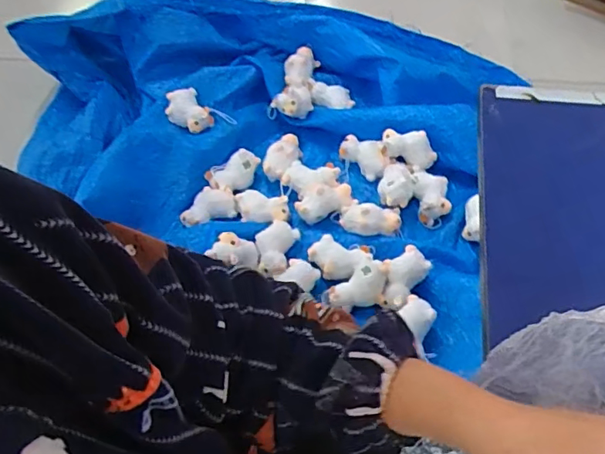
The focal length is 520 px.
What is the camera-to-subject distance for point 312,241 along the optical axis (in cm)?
103.4

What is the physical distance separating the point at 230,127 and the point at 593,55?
112.7cm

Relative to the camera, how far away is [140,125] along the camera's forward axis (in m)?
1.104

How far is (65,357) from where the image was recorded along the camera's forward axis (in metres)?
0.235

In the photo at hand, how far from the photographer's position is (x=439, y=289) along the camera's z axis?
971 mm

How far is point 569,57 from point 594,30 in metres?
0.102

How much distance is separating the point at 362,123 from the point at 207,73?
37.4 cm

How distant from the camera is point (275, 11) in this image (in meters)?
1.197

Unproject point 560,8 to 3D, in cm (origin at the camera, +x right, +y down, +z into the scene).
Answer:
(75.6, -63.8, 152.6)

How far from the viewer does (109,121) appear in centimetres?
115.4

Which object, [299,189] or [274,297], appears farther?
[299,189]

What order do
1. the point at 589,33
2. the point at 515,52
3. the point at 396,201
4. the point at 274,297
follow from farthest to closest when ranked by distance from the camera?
the point at 515,52, the point at 589,33, the point at 396,201, the point at 274,297

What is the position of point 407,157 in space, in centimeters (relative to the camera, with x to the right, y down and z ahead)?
(22.3, -14.9, 110.9)

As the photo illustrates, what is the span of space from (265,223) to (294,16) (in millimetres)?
511

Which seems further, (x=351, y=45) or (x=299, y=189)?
(x=351, y=45)

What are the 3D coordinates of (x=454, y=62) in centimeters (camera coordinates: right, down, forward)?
(35.6, -38.3, 121.8)

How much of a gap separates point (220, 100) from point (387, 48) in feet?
1.322

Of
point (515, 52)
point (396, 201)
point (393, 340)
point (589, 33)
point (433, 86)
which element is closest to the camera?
point (393, 340)

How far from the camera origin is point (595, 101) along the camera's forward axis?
20.91 inches

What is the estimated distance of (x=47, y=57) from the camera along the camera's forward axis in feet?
3.862

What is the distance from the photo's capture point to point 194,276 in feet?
1.083

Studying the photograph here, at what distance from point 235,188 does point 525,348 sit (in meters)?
0.848
